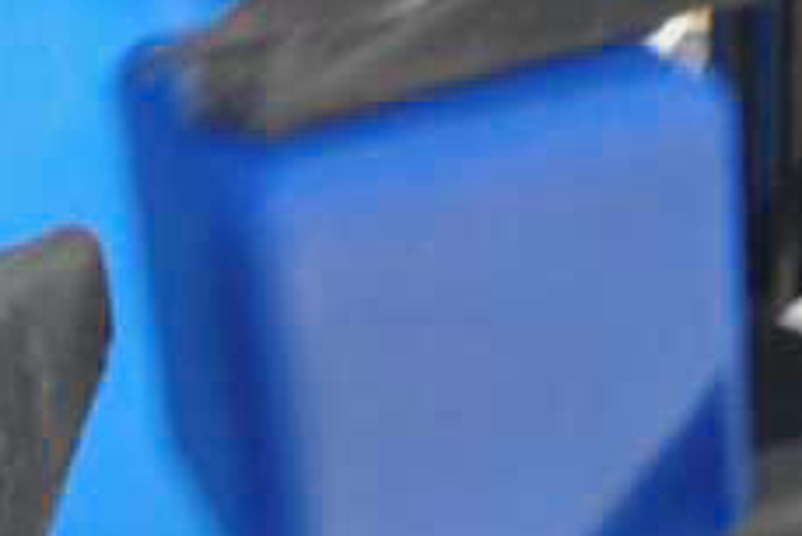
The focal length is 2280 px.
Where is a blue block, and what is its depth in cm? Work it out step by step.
Pixel: (457, 317)
Edge pixels: (169, 362), (743, 331)
Apparent span = sqrt((743 - 169)^2 + (362 - 331)^2) = 575 px
Real span: about 4.5 cm
Distance = focal length * real span / apparent span = 2280 * 4.5 / 575 = 17.8 cm
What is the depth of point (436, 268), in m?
0.163
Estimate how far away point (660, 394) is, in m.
0.174
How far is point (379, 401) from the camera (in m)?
0.163
